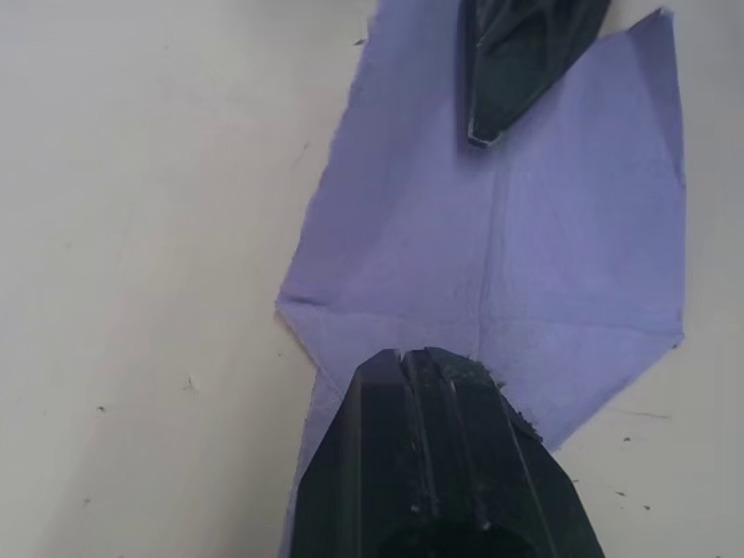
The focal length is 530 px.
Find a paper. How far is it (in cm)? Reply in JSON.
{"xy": [524, 255], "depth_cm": 11.1}
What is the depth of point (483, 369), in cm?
8.0
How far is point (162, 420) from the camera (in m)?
0.109
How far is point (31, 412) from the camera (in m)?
0.112
